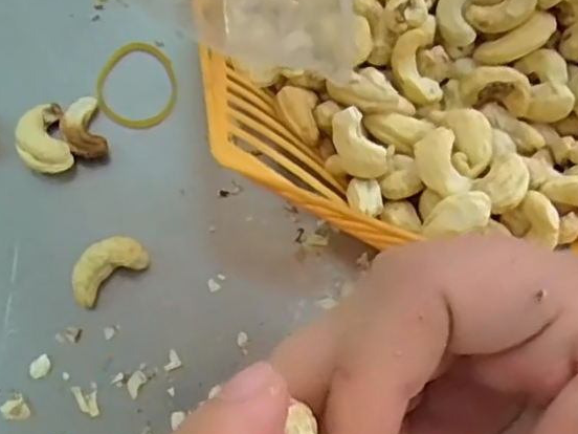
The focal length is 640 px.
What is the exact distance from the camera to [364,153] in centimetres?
20.8

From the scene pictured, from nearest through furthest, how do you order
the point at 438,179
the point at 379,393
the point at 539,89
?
1. the point at 379,393
2. the point at 438,179
3. the point at 539,89

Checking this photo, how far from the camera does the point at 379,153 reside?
8.16 inches

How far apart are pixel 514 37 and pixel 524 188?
6.1 centimetres

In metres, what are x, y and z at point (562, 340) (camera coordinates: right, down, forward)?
(0.045, 0.020, 0.109)

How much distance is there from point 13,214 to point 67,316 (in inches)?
1.68

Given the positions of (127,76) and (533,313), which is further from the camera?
(127,76)

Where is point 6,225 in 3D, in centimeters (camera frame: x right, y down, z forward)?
(-10.1, 0.3, 22.3)

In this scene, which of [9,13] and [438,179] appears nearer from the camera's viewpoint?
[438,179]

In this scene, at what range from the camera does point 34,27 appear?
0.801 feet

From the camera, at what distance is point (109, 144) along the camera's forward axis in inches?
9.31

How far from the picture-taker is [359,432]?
10.6 centimetres

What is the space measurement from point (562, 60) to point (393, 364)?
0.175 meters

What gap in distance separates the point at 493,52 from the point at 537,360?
155 millimetres

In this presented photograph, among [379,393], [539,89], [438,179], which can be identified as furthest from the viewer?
[539,89]

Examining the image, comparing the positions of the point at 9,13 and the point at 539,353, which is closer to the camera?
the point at 539,353

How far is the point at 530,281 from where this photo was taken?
0.354 ft

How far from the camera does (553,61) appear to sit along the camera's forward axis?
0.783 feet

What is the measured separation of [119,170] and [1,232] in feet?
0.155

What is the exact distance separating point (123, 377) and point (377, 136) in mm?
118

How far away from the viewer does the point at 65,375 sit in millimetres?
211

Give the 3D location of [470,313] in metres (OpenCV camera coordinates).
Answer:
(0.030, 0.016, 0.108)

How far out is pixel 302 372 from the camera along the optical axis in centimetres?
11.8
